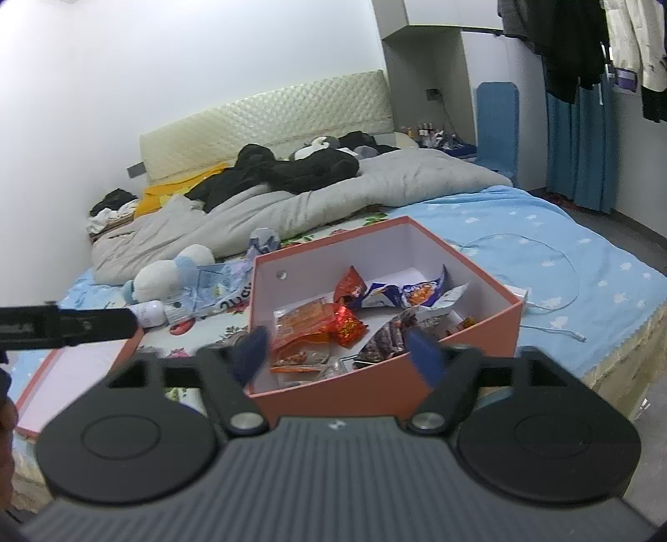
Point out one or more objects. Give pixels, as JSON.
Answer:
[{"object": "white cable", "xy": [578, 279]}]

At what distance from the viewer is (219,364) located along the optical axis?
0.08 meters

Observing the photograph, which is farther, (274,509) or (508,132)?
(508,132)

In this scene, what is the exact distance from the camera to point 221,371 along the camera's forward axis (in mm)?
75

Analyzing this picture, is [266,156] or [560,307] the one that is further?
[266,156]

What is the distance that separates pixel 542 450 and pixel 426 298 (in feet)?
1.48

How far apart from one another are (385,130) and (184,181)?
1.45 metres

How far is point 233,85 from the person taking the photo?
1863 mm

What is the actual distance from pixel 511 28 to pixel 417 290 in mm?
1428

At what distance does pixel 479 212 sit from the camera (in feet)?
2.61

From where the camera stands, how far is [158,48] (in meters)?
1.62

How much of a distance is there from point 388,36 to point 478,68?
0.65 meters

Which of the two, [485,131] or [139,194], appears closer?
[485,131]

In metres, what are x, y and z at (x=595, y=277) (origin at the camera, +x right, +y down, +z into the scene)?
(0.503, 0.037, 0.446)

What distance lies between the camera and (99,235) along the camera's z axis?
1673 mm

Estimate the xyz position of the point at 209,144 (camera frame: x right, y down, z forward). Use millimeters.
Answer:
(-882, -795, 1920)

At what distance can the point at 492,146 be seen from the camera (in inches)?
65.42

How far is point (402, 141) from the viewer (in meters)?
1.73
